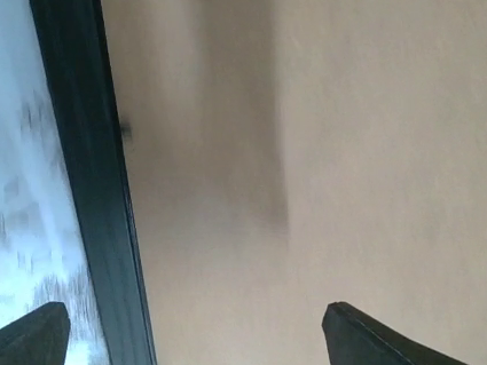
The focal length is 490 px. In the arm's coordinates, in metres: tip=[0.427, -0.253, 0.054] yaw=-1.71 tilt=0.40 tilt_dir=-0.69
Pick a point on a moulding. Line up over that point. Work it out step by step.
Moulding: pixel (86, 139)
Going straight down, the gripper lands at: (179, 251)
Gap right in the picture ≈ -0.028 m
Gap up in the picture ≈ 0.043 m
Picture right, in the arm's axes = (cos(yaw), sin(yaw)) = (cos(-1.71), sin(-1.71)) = (-0.139, -0.990)
Picture up, in the arm's axes = (-sin(yaw), cos(yaw)) = (0.990, -0.139)
Move = gap right × picture right + gap up × picture up = -0.028 × (-0.139, -0.990) + 0.043 × (0.990, -0.139) = (0.046, 0.022) m
Goal = tip + move = (0.427, -0.253) + (0.046, 0.022) = (0.473, -0.231) m
Distance to move = √(0.046² + 0.022²) = 0.051 m
Lined up before moving (within 0.02 m)? 0.051 ≥ 0.02, so no
